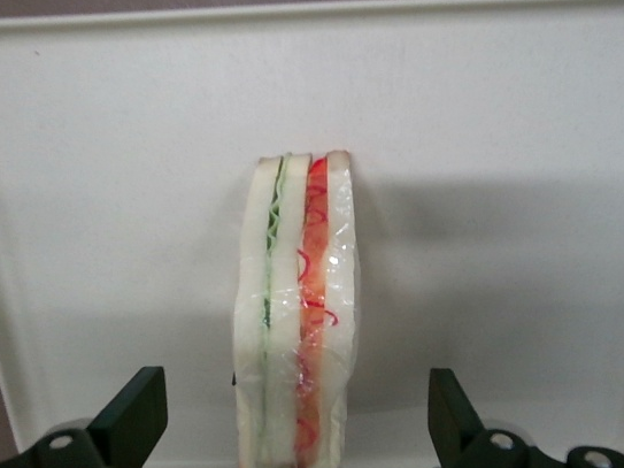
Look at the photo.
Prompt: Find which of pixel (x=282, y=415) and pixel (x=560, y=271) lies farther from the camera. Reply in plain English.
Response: Pixel (x=560, y=271) is the more distant one.

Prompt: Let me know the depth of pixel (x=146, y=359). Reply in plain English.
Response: 0.264 m or so.

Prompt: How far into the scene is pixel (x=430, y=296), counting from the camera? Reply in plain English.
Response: Looks like 0.241 m.

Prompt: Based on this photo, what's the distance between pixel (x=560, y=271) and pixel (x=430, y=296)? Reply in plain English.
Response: Roughly 0.071 m in a straight line.

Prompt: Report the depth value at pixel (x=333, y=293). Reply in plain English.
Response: Estimated at 0.174 m.

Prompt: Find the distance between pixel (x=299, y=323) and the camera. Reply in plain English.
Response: Somewhere near 0.169 m.

